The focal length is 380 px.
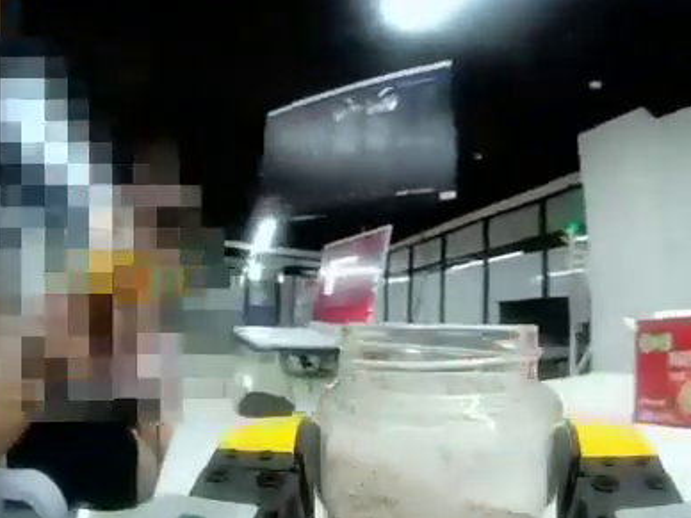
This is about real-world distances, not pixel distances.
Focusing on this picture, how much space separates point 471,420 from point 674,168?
10.028 ft

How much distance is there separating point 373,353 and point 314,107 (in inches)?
39.69

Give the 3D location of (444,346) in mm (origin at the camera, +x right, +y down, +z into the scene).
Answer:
(24, 22, 89)

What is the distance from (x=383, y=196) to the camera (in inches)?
32.43

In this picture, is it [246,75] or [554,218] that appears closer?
[246,75]

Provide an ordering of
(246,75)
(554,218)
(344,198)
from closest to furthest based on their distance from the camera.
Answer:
(344,198), (246,75), (554,218)

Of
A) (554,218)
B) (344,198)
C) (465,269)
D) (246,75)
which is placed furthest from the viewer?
(465,269)

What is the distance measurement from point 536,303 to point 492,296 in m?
1.24

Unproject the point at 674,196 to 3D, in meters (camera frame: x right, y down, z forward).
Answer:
(2.326, -0.451, 1.928)

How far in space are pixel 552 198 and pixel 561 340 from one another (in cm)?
178.9

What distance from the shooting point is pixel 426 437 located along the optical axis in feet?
0.26

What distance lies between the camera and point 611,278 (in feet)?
7.39

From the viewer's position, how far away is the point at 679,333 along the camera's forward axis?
0.36m

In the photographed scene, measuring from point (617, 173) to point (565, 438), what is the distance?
9.909 ft

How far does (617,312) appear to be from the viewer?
2172 mm

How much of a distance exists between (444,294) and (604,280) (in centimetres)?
299.4

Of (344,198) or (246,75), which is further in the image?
(246,75)

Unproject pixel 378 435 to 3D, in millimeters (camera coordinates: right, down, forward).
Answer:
(6, 42, 84)

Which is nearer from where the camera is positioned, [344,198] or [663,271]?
[344,198]

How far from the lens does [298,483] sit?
79mm

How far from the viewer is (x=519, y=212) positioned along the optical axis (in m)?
4.11

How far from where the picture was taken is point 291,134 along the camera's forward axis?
40.53 inches

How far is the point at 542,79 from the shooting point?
7.141 feet
